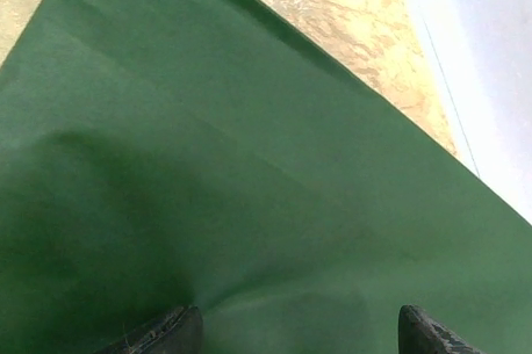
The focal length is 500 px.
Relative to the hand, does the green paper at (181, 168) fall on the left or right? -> Left.
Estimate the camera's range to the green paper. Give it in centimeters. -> 14.7 cm.
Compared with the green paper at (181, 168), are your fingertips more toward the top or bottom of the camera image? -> Bottom.
